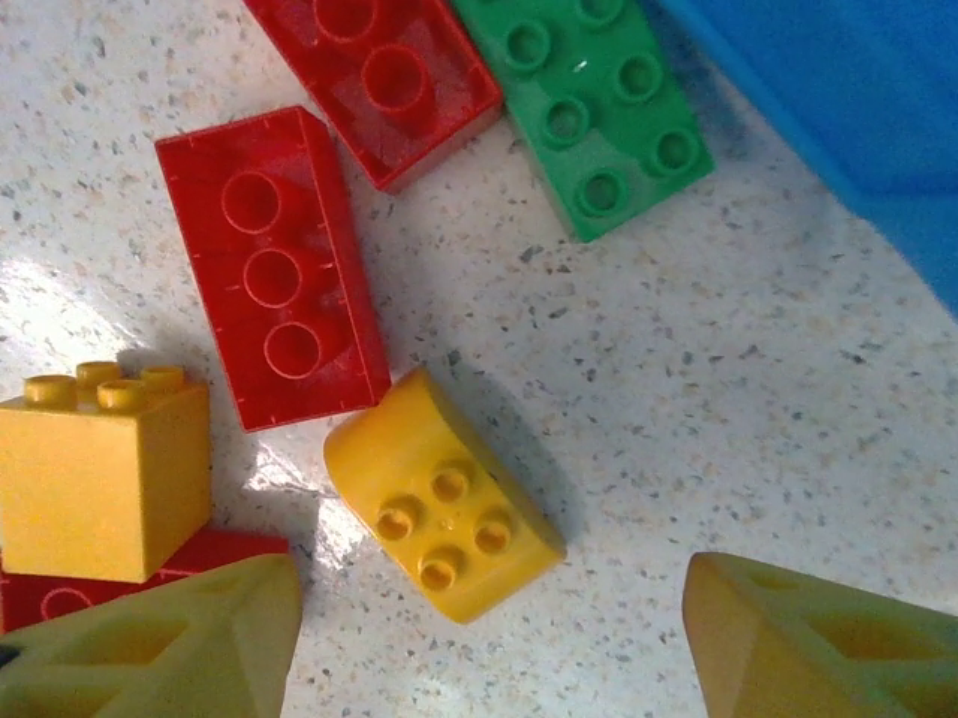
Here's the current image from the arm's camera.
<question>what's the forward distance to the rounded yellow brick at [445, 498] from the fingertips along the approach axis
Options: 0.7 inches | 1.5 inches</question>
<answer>1.5 inches</answer>
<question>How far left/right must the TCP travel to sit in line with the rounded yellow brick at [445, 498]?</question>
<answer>Left: 0.4 inches</answer>
